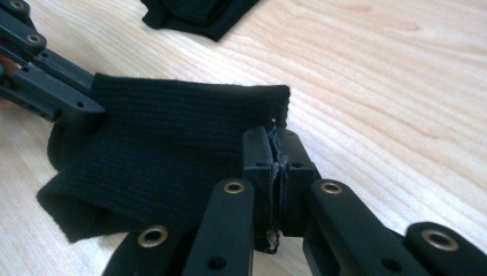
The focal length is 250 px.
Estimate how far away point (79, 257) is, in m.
0.128
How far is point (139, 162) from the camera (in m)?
0.101
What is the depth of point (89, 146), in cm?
11.0
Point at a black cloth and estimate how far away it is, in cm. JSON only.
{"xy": [205, 18], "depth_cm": 19.6}
